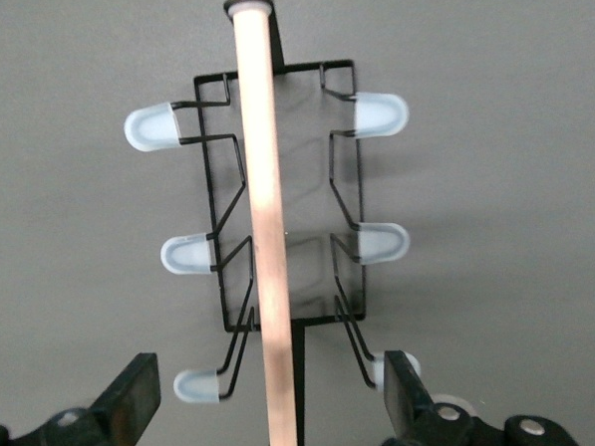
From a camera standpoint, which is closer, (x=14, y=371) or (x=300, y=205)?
(x=300, y=205)

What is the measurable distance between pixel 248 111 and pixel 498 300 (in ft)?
1.026

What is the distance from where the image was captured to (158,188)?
1.107ft

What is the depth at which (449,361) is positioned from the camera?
0.371 meters

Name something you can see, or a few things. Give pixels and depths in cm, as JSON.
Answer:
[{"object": "rod", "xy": [264, 217], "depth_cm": 16.2}, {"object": "pale-blue pegs", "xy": [379, 243], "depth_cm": 19.4}]

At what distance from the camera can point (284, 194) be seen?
1.110ft

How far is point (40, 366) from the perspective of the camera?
1.215ft

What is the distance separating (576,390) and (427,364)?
0.504 feet

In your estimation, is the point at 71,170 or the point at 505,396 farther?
the point at 505,396

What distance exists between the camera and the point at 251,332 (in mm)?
363

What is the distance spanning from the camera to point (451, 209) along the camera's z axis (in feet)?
1.119

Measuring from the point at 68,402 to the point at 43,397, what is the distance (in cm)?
2.5

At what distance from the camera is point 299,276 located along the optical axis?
1.158 feet

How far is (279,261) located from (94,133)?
248 mm

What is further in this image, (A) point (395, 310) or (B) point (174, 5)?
(A) point (395, 310)

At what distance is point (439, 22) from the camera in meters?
0.311

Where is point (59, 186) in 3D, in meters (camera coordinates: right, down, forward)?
(-0.209, -0.032, 0.337)

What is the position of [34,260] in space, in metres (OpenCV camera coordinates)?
(-0.241, 0.034, 0.349)
